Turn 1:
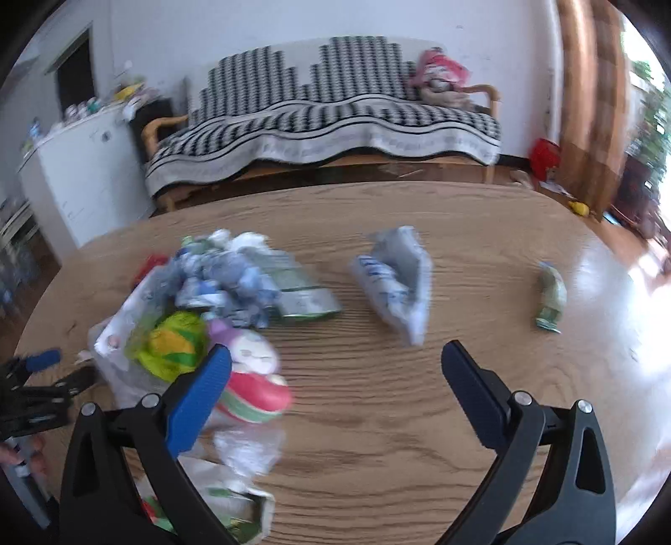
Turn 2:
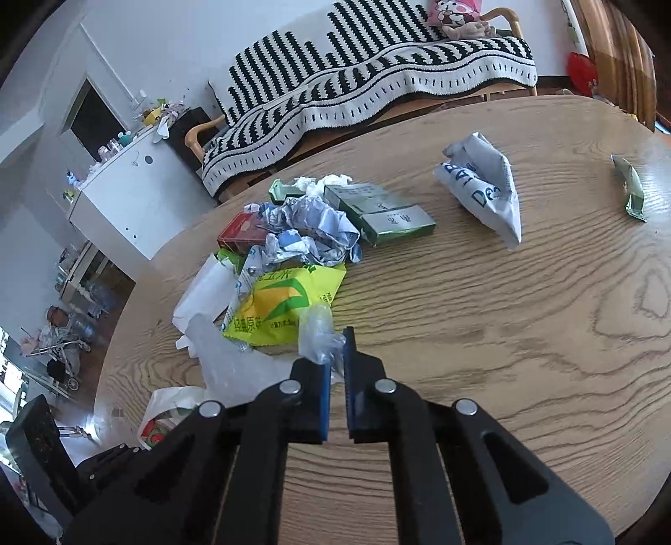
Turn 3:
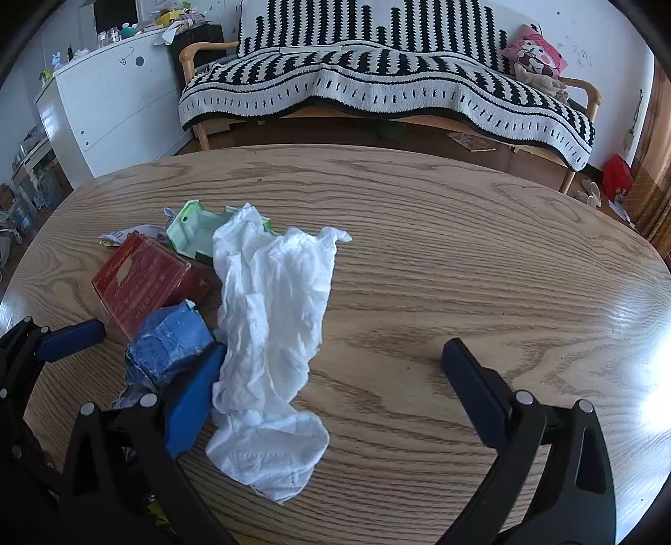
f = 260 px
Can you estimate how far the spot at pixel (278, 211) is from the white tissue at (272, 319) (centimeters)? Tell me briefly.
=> roughly 10.0 cm
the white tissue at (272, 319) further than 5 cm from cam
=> yes
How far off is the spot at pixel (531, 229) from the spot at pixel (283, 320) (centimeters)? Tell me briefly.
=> About 19.8 cm.
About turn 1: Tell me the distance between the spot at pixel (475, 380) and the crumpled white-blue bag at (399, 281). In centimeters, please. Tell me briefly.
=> 13.3 cm
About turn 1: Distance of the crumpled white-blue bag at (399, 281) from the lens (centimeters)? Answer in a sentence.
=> The depth is 20.5 cm.
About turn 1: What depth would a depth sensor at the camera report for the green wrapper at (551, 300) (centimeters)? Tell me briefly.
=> Roughly 18.0 cm from the viewpoint.
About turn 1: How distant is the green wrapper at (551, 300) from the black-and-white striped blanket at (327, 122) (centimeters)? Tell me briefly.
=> About 93.9 cm, straight-line.
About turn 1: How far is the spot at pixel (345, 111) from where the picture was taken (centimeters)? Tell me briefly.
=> Estimated at 87.9 cm.
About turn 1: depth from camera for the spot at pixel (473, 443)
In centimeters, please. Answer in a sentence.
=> It's about 13.1 cm away.
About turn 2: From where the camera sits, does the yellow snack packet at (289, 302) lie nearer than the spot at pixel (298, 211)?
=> yes
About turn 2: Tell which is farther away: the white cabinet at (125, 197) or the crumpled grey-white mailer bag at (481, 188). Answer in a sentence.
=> It's the white cabinet.
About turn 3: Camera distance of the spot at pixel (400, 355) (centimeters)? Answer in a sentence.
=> Its depth is about 11.6 cm.
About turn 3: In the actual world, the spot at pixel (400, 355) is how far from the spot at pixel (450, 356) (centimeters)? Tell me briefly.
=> Somewhere around 2.5 cm.
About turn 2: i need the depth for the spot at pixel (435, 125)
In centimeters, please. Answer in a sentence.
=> The camera is 30.7 cm from the spot at pixel (435, 125).
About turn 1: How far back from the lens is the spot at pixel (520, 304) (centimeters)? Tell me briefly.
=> Maybe 21.0 cm.
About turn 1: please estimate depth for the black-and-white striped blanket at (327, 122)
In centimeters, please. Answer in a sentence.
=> The black-and-white striped blanket at (327, 122) sits about 85.6 cm away.
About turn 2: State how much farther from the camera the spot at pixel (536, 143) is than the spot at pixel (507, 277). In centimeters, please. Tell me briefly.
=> Roughly 5.4 cm farther from the camera.
